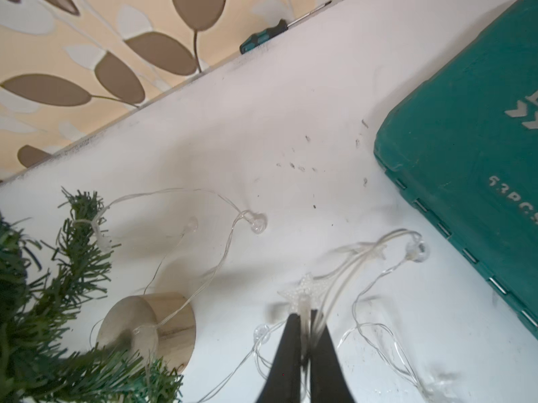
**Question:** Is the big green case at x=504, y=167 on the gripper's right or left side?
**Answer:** For the big green case, it's right.

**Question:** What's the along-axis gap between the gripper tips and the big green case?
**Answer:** Roughly 9.5 centimetres.

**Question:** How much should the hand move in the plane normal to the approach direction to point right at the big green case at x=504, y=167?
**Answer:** It's 14.8 centimetres to the right and 3.3 centimetres up.

